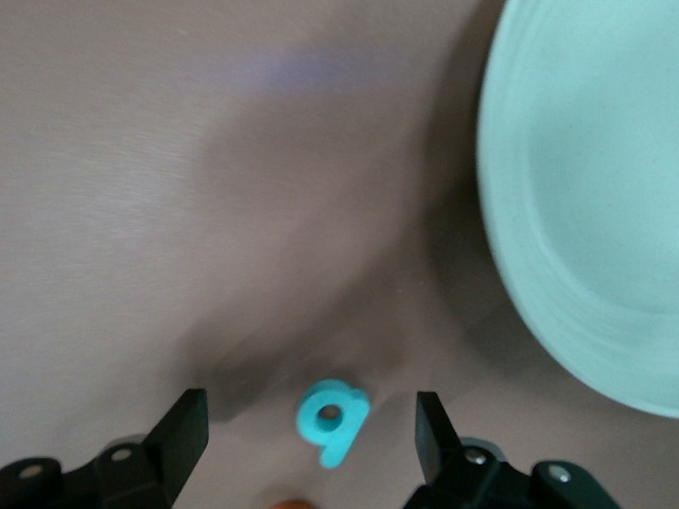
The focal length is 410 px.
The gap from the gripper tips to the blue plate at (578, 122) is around 14.3 cm.
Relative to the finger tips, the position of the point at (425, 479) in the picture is lower.
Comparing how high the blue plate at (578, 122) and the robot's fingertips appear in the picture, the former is higher.
